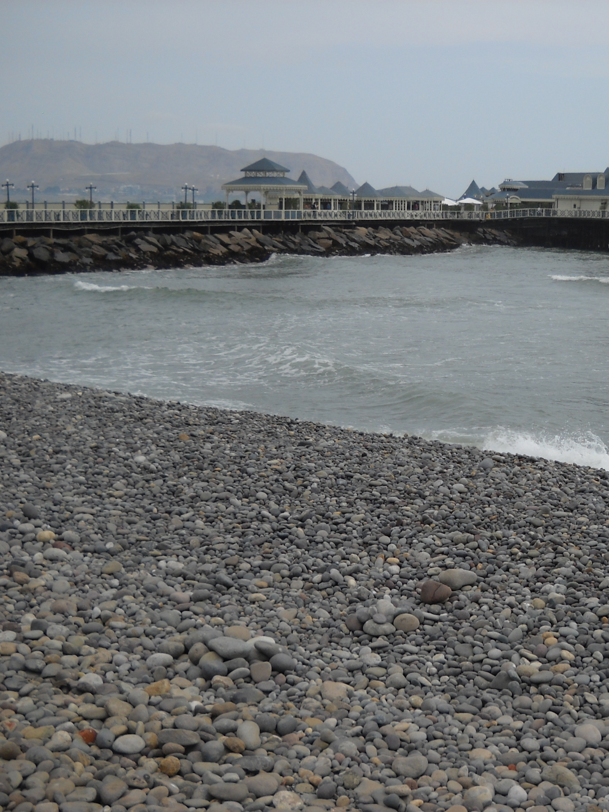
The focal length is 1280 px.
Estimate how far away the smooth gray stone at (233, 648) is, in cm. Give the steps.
Endpoints: (208, 648), (253, 648)
Physical span: about 18.4 cm
Apparent span = 253 - 208 = 45 px
Depth = focal length * physical span / apparent span = 1280 * 18.4 / 45 = 523.4 cm
